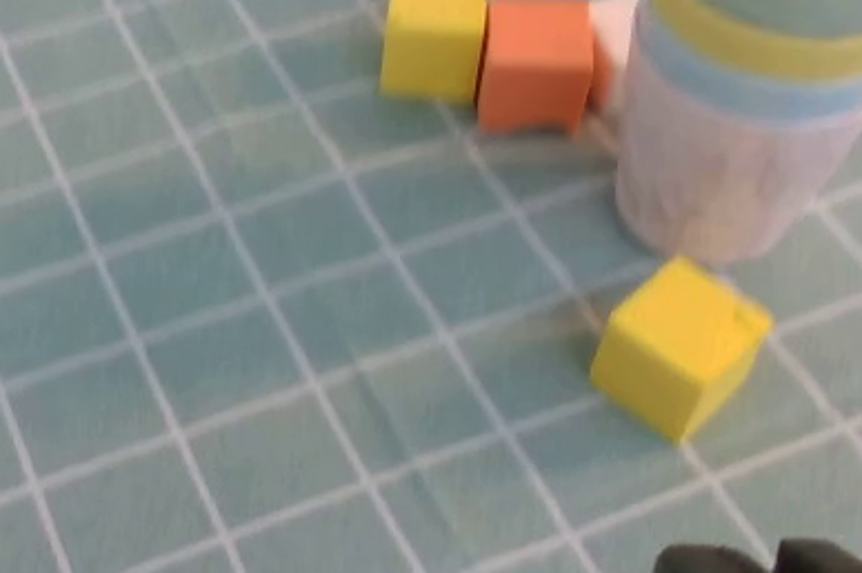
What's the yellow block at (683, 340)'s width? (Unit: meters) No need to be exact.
about 0.05 meters
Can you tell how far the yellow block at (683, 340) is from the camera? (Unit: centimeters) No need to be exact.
about 40 centimeters
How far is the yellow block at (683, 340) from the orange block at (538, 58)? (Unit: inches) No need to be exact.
about 5 inches
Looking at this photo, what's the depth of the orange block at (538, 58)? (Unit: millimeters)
about 479 millimeters
